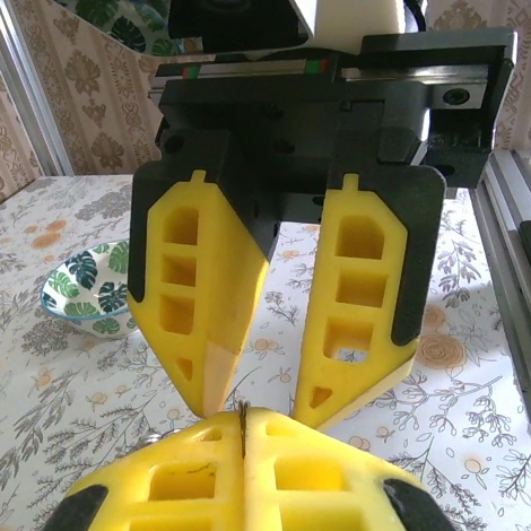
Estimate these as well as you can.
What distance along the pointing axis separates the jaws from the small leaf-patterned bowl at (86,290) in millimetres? 314
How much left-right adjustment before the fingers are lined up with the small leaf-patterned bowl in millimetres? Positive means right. -152
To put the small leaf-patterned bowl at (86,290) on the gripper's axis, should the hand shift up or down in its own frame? down
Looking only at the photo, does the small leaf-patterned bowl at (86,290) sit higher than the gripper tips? yes
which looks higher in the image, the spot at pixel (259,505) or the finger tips the finger tips
